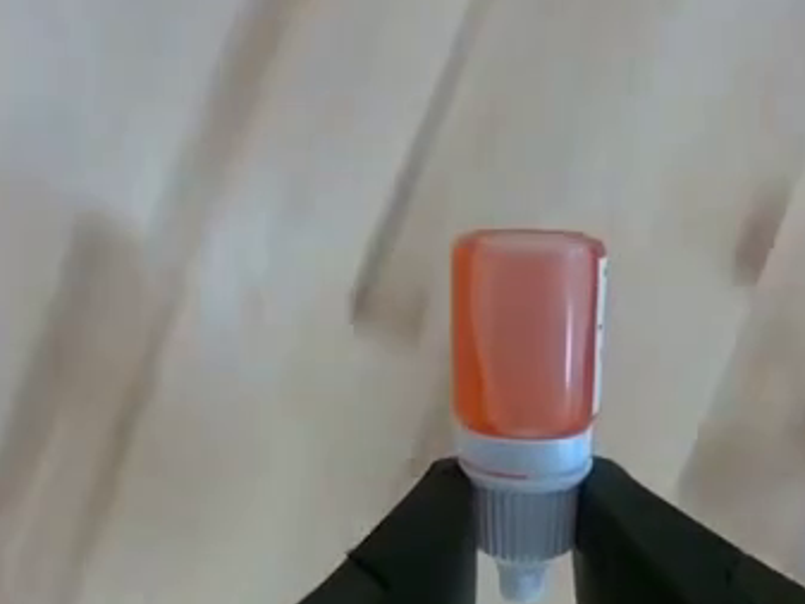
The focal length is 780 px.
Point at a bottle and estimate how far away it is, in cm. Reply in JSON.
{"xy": [529, 273], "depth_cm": 9.2}
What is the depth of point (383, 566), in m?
0.074
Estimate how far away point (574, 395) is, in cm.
9.6
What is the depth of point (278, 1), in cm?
16.4
